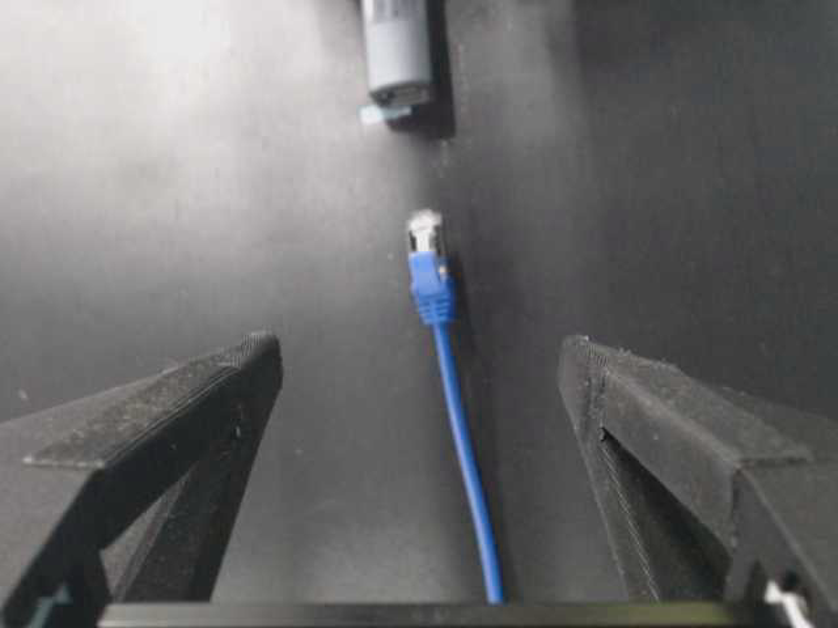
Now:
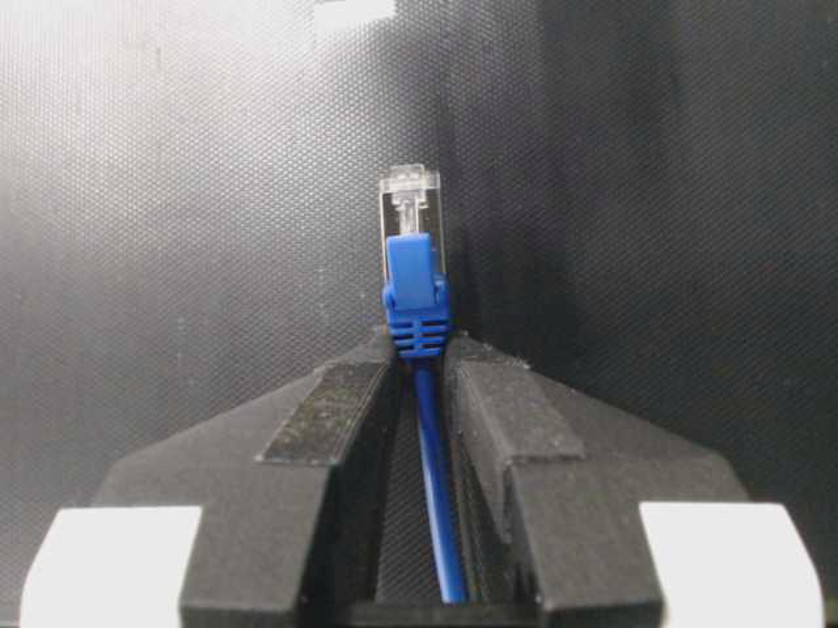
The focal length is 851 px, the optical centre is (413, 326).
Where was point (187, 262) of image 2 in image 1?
[286, 264]
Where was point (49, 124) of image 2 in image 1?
[195, 182]
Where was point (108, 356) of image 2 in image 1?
[237, 324]
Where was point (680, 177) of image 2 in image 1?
[588, 202]
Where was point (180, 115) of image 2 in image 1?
[278, 174]
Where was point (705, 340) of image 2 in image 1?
[605, 300]
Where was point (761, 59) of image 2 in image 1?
[635, 128]
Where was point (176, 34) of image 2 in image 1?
[274, 123]
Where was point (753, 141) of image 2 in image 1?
[632, 179]
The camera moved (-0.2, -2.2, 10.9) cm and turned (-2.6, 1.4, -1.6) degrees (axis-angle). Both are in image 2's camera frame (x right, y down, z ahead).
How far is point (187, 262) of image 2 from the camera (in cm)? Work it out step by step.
Match in image 1: (286, 264)
Lens distortion: small
Without the rotation = (286, 264) rotated by (2.6, -1.4, 1.6) degrees = (266, 221)
Shift in x = 266 - 187 = 79 px
Pixels from centre = 266 - 413 = -147 px
Depth = (focal length * move right - pixels from centre * move ahead) / shift = (851 * (-0.2) - (-147) * 10.9) / 79 = (-170.2 - (-1602.3)) / 79 = 1432.1 / 79 = 18.1 cm
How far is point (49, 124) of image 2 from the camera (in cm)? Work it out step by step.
Match in image 1: (195, 182)
Lens distortion: small
Without the rotation = (195, 182) rotated by (2.6, -1.4, 1.6) degrees = (175, 134)
Shift in x = 175 - 49 = 126 px
Pixels from centre = 175 - 413 = -238 px
Depth = (focal length * move right - pixels from centre * move ahead) / shift = (851 * (-0.2) - (-238) * 10.9) / 126 = (-170.2 - (-2594.2)) / 126 = 2424 / 126 = 19.2 cm
